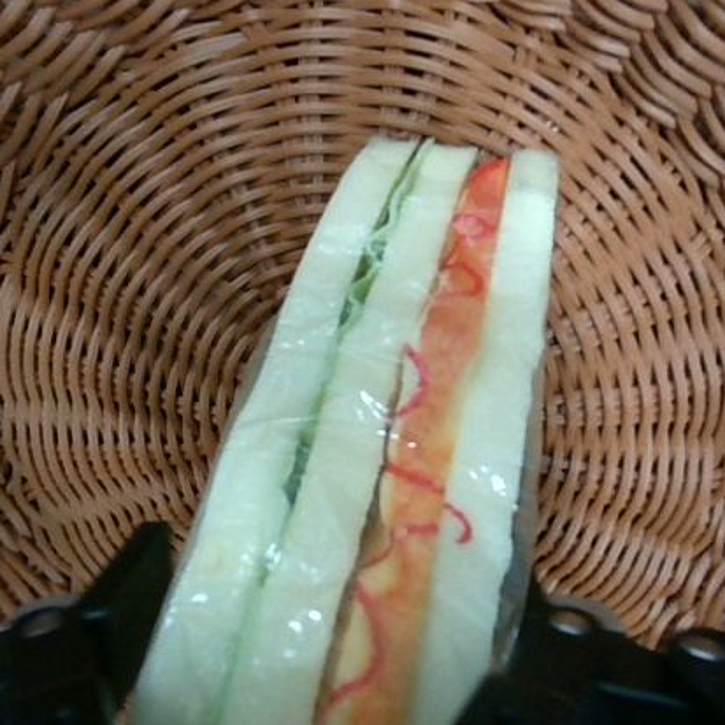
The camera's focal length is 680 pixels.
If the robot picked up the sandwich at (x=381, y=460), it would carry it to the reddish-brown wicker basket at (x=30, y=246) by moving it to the left in the frame.
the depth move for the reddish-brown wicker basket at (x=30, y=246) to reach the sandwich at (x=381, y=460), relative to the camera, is closer
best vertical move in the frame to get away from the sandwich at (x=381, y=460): down
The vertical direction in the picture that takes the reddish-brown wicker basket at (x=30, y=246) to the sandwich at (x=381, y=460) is down.
